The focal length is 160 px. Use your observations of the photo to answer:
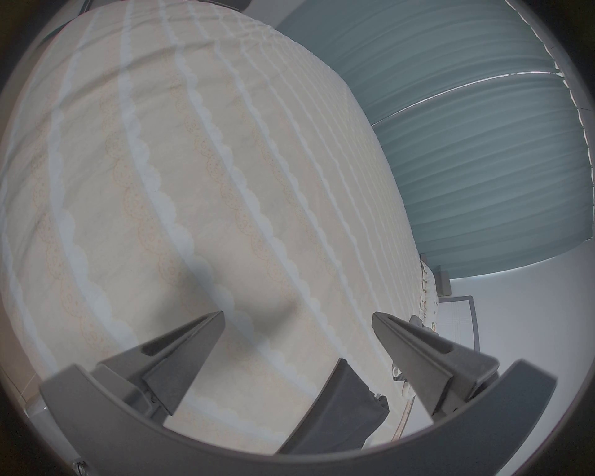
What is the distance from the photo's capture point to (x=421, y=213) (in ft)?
4.048

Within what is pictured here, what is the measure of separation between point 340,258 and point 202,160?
226 mm

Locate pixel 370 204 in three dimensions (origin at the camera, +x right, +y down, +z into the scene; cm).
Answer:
(20.5, -9.4, 41.8)

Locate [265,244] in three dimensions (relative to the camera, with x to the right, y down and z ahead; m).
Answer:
(-0.032, 0.006, 0.162)

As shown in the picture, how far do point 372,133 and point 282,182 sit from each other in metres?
1.025

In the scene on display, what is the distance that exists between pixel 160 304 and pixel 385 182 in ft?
2.751

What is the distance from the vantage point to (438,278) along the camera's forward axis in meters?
1.265

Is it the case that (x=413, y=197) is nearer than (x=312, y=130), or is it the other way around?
(x=312, y=130)

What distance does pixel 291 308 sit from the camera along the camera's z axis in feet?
0.553

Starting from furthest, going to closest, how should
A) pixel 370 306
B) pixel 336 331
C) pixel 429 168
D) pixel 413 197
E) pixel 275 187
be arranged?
pixel 413 197 → pixel 429 168 → pixel 370 306 → pixel 336 331 → pixel 275 187

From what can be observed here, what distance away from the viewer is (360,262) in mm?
301

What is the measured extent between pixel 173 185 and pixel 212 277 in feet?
0.269

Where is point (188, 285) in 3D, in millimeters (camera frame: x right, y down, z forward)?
(-82, 36, 105)

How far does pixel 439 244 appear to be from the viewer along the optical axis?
125.2 cm

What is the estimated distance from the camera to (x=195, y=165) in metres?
0.122

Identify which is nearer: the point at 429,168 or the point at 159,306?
the point at 159,306

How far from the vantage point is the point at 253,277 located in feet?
0.478

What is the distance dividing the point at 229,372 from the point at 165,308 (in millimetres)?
77

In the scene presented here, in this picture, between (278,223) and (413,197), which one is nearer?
(278,223)

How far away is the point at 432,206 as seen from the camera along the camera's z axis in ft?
3.752

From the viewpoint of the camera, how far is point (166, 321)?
0.088 metres

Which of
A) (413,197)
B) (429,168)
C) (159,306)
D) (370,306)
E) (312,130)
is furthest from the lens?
(413,197)

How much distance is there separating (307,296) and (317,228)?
9.3cm
